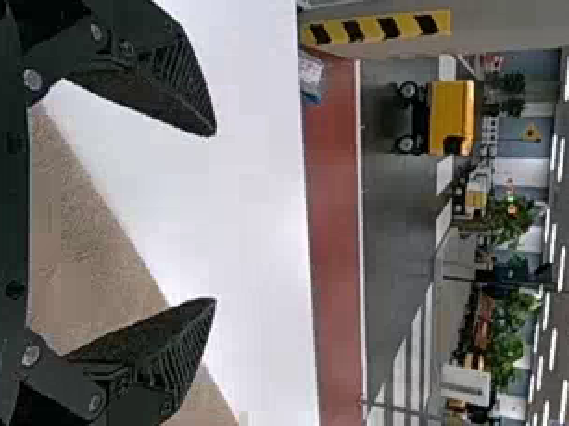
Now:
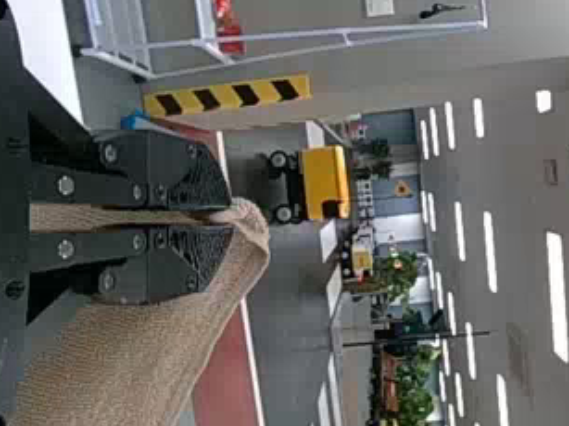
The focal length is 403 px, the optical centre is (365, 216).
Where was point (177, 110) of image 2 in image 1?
[326, 40]
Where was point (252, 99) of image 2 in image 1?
[394, 32]
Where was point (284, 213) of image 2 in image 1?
[406, 144]
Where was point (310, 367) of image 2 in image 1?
[410, 290]
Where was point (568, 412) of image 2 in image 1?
out of view
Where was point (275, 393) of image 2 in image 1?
[377, 305]
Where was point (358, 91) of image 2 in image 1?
[501, 29]
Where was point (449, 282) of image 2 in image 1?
[565, 237]
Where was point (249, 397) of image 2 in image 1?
[355, 302]
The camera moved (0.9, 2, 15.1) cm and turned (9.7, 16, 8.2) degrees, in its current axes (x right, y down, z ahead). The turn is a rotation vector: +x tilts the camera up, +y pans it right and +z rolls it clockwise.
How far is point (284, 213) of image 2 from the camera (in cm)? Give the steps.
Same point in image 1: (406, 144)
Lens distortion: small
Corrected for the turn = (406, 144) rotated by (-9.7, -16, -8.2) degrees = (287, 216)
Parallax in x = 287 - 284 = 3 px, too small to triangulate
Depth by eye ~ 395.7 cm
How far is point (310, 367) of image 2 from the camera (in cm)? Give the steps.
Same point in image 1: (410, 290)
Lens distortion: small
Corrected for the turn = (410, 290) rotated by (-9.7, -16, -8.2) degrees = (312, 365)
Parallax in x = 312 - 310 = 2 px, too small to triangulate
Depth by eye ~ 484.4 cm
